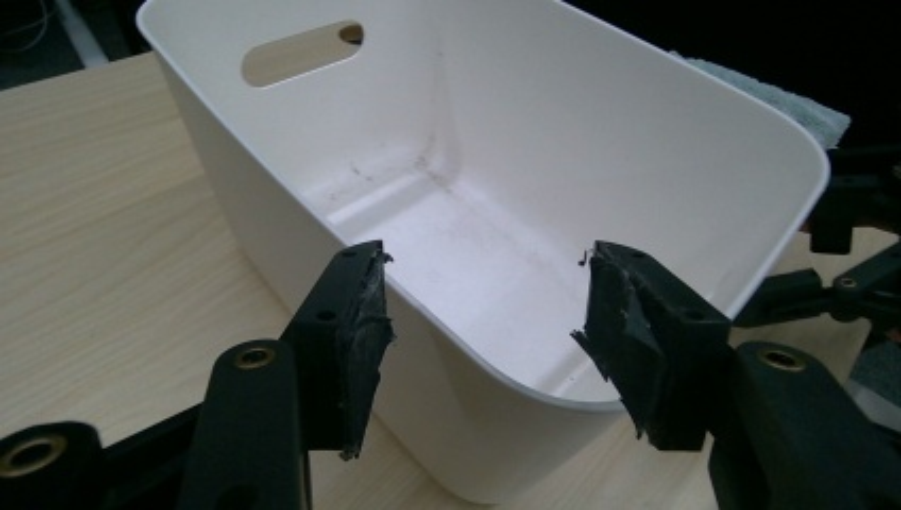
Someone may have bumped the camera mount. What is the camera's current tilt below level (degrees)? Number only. 51
